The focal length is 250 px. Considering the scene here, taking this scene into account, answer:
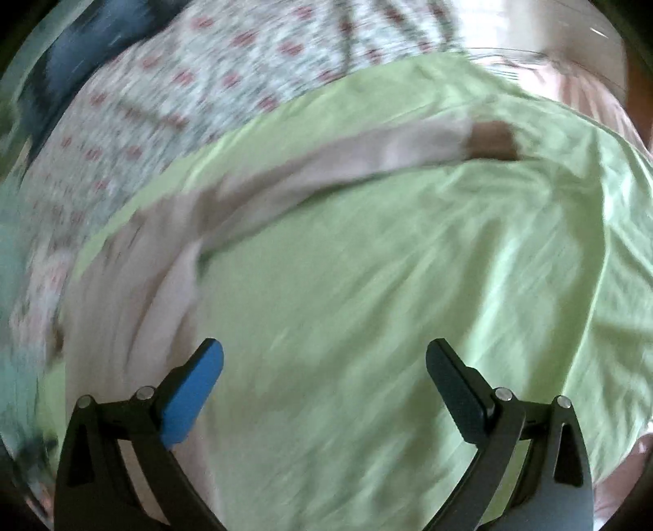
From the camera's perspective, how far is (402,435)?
108mm

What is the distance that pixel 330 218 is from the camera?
0.252 meters

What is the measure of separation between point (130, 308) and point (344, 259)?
35.1 cm

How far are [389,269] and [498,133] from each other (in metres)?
0.217

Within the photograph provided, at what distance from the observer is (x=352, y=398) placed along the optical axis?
0.136 meters

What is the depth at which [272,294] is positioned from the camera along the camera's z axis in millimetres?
225

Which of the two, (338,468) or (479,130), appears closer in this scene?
(338,468)

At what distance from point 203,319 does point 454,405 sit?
24.0 centimetres

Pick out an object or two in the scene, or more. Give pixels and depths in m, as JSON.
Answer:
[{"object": "green sheet", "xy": [407, 306], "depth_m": 0.158}]

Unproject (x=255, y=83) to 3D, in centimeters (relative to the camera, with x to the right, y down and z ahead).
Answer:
(-14.3, -39.2, 40.8)

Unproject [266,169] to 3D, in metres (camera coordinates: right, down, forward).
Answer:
(-0.087, -0.152, 0.355)

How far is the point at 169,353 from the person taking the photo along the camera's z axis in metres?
0.232

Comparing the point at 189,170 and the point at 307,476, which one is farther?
the point at 189,170

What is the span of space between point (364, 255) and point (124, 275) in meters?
0.447

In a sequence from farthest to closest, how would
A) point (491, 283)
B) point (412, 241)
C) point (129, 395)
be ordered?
point (129, 395) → point (412, 241) → point (491, 283)

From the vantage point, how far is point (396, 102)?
333 millimetres

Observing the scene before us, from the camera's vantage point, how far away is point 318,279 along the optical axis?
0.213 metres

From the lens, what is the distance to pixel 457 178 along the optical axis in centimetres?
21.3
